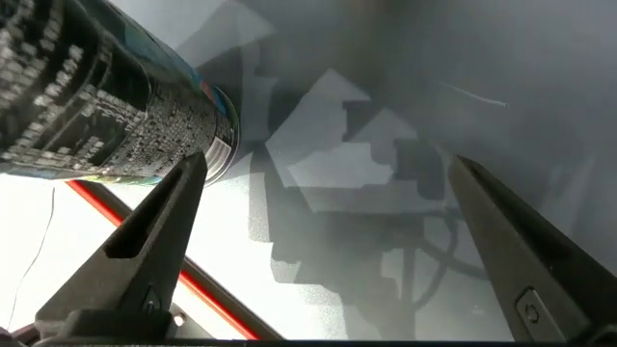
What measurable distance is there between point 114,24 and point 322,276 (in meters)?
0.163

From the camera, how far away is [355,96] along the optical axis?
0.206 m

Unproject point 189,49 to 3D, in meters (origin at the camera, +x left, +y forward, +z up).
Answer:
(0.078, 0.208, 0.084)

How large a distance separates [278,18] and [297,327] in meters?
0.201

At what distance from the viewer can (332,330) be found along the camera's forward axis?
193mm

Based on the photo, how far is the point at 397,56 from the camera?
0.685 feet

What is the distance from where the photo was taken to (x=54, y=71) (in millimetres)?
73

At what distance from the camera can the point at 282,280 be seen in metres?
0.195

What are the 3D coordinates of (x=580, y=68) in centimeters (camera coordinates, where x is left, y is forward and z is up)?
(-18.7, 21.1, 7.2)

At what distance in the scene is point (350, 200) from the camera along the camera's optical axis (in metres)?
0.200

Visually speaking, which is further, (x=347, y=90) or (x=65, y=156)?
(x=347, y=90)

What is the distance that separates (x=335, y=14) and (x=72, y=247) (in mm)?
233

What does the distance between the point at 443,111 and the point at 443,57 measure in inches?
1.46

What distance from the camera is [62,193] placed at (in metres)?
0.207

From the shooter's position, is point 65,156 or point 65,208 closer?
point 65,156

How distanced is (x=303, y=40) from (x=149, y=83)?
131 mm

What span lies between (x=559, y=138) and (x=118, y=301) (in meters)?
0.255

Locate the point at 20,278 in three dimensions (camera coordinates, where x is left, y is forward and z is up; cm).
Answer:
(18.9, 20.7, -6.8)

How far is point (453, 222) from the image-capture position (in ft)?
0.654

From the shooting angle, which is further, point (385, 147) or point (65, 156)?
point (385, 147)

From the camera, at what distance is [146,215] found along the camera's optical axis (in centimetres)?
9.0
